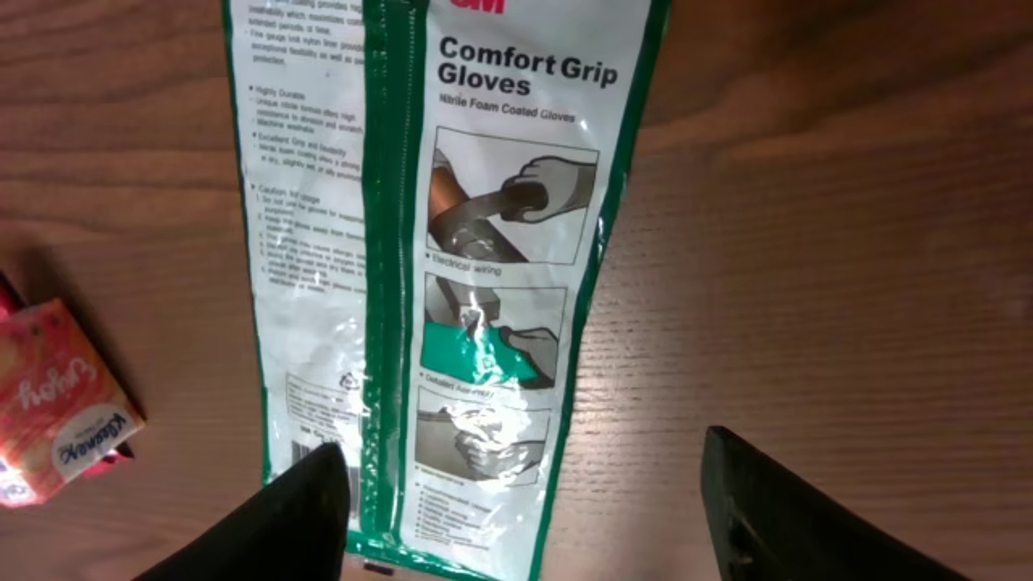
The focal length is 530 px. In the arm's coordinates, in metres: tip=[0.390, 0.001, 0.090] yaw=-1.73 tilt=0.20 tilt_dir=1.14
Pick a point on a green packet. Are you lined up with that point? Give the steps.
Green packet: pixel (439, 113)
Where the gripper would land: (563, 297)
Offset right in the picture ~ -0.039 m
Offset up in the picture ~ 0.058 m
Picture right, in the arm's axes = (cos(yaw), sin(yaw)) = (cos(-1.73), sin(-1.73)) = (-0.159, -0.987)
Picture up, in the arm's axes = (-sin(yaw), cos(yaw)) = (0.987, -0.159)
Move = offset right * picture right + offset up * picture up = -0.039 * (-0.159, -0.987) + 0.058 * (0.987, -0.159) = (0.063, 0.029) m
New position = tip + move = (0.390, 0.001) + (0.063, 0.029) = (0.453, 0.030) m
Distance to move = sqrt(0.063**2 + 0.029**2) = 0.069 m
Lined up (within 0.02 m)? 0.069 >= 0.02, so no
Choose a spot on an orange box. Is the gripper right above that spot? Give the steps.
Orange box: pixel (70, 417)
Where the gripper would land: (563, 297)
Offset right in the picture ~ -0.214 m
Offset up in the picture ~ -0.072 m
Picture right, in the arm's axes = (cos(yaw), sin(yaw)) = (cos(-1.73), sin(-1.73)) = (-0.159, -0.987)
Picture up, in the arm's axes = (-sin(yaw), cos(yaw)) = (0.987, -0.159)
Move = offset right * picture right + offset up * picture up = -0.214 * (-0.159, -0.987) + (-0.072) * (0.987, -0.159) = (-0.037, 0.223) m
New position = tip + move = (0.390, 0.001) + (-0.037, 0.223) = (0.353, 0.224) m
Distance to move = sqrt((-0.037)**2 + 0.223**2) = 0.226 m
Lined up (within 0.02 m)? 0.226 >= 0.02, so no
